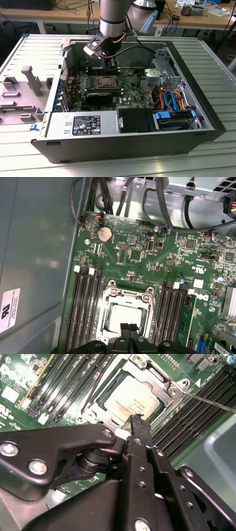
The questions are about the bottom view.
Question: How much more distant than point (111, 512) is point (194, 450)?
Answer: Relative to point (111, 512), point (194, 450) is further back by 6.0 inches.

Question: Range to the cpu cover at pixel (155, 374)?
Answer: From the viewpoint of this photo, the cpu cover at pixel (155, 374) is 7.2 inches away.

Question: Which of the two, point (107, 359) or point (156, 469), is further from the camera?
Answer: In this photo, of point (107, 359) and point (156, 469), the more distant one is point (107, 359).

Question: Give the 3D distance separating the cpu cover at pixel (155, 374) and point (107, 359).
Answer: The vector from the cpu cover at pixel (155, 374) to point (107, 359) has a length of 1.8 inches.

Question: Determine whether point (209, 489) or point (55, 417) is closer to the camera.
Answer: Out of point (209, 489) and point (55, 417), closest to the camera is point (209, 489).

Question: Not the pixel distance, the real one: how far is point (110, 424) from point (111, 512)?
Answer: The Euclidean distance from point (110, 424) to point (111, 512) measures 5.4 inches.

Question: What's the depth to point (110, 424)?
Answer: Point (110, 424) has a depth from the camera of 8.1 inches.

